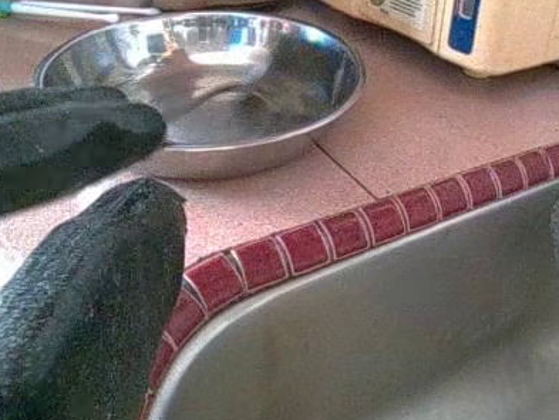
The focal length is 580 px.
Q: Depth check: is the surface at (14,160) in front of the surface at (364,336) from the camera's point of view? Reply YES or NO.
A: YES
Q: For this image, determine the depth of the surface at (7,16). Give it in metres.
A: Around 0.454 metres
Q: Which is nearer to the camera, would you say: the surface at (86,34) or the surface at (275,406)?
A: The surface at (275,406)
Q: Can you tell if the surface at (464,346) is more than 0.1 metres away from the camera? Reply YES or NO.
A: YES
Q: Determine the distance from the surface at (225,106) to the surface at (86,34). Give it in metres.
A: Around 0.083 metres
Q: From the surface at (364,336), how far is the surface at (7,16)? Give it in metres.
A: Around 0.376 metres
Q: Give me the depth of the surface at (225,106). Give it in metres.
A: Around 0.326 metres
